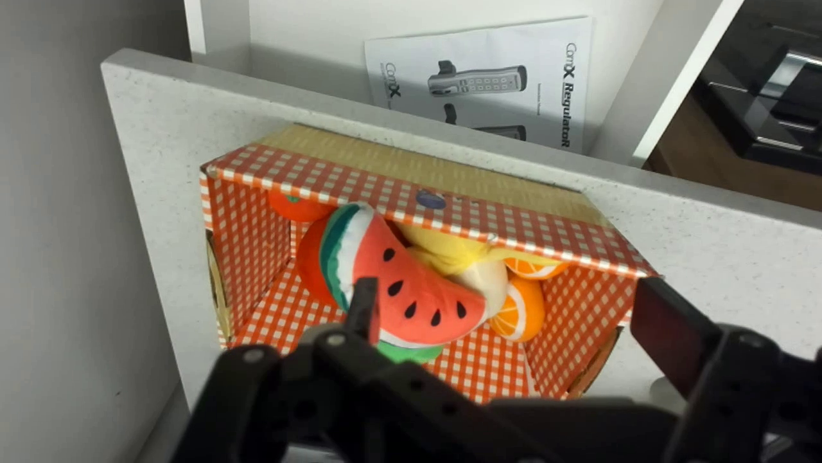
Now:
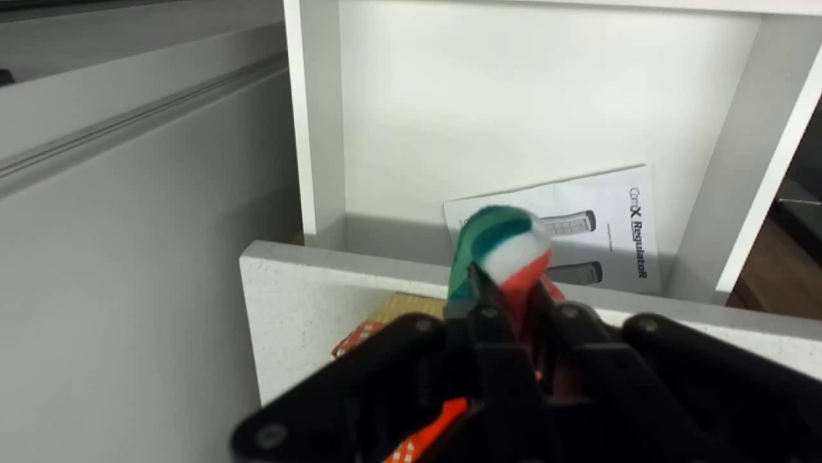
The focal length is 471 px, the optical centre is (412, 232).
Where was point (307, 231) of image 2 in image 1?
[194, 50]
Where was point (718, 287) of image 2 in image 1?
[635, 153]
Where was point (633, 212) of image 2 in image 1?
[566, 72]
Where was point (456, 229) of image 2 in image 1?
[377, 73]
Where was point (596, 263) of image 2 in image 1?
[521, 128]
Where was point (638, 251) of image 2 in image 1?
[565, 117]
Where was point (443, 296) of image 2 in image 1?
[347, 131]
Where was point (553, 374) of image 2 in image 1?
on the gripper
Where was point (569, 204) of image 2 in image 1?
[502, 55]
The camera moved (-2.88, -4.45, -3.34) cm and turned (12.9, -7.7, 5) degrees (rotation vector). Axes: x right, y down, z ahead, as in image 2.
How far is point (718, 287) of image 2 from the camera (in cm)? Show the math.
Match in image 1: (635, 153)
Lens distortion: small
Without the rotation = (635, 153) rotated by (-12.9, 7.7, -5) degrees = (710, 235)
Disparity in y = 235 - 287 = -52 px
Pixels from centre = 235 - 232 = 3 px
Depth = (focal length * move down - pixels from centre * move ahead) / disparity = (471 * (-4.45) - 3 * (-3.34)) / (-52) = (-2095.95 - (-10.02)) / (-52) = -2085.93 / (-52) = 40.1 cm
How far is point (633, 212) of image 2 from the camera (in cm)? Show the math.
Match in image 1: (566, 72)
Lens distortion: small
Without the rotation = (566, 72) rotated by (-12.9, 7.7, -5) degrees = (619, 163)
Disparity in y = 163 - 212 = -49 px
Pixels from centre = 163 - 232 = -69 px
Depth = (focal length * move down - pixels from centre * move ahead) / disparity = (471 * (-4.45) - (-69) * (-3.34)) / (-49) = (-2095.95 - 230.46) / (-49) = -2326.41 / (-49) = 47.5 cm
